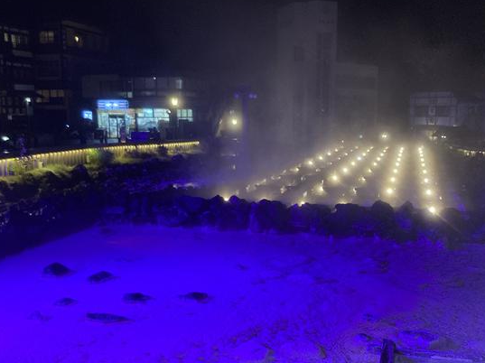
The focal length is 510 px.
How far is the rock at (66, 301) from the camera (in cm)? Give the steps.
Endpoints: (56, 301), (76, 301)
True size ~ 30.3 cm
Size in the image = 76 - 56 = 20 px
Depth = focal length * true size / size in the image = 510 * 30.3 / 20 = 772.6 cm
